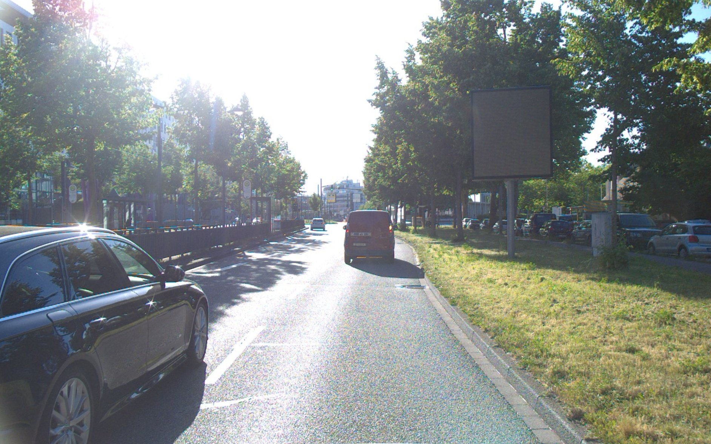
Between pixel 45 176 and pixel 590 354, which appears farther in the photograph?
pixel 45 176

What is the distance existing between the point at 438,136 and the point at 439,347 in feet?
89.0

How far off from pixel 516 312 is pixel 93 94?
1031 centimetres

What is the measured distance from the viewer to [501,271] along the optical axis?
1507 cm

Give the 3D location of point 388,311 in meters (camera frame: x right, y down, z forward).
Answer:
(0.57, 1.49, 10.64)

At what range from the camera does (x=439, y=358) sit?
7109mm

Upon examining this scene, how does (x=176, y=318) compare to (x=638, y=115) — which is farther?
(x=638, y=115)

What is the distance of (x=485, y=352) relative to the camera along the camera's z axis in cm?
737

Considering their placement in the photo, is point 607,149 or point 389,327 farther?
point 607,149

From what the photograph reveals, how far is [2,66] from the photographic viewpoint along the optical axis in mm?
13074

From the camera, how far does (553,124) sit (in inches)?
907

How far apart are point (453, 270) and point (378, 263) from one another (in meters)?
5.27

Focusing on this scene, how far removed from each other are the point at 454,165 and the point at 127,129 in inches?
973

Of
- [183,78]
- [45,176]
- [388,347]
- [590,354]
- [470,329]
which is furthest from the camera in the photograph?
[45,176]

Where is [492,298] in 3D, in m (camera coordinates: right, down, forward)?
(2.37, 1.27, 10.55)

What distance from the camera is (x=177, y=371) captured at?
5507 mm

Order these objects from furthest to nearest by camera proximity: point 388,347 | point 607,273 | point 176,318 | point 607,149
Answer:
point 607,149 > point 607,273 > point 388,347 > point 176,318

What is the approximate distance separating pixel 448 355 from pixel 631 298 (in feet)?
14.9

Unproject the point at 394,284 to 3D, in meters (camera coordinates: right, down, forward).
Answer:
(0.96, 1.48, 14.97)

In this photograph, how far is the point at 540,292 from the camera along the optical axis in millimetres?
10806

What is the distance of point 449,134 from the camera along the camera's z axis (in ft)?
121

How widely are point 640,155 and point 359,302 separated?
28.1 ft

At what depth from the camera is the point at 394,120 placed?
3275 cm
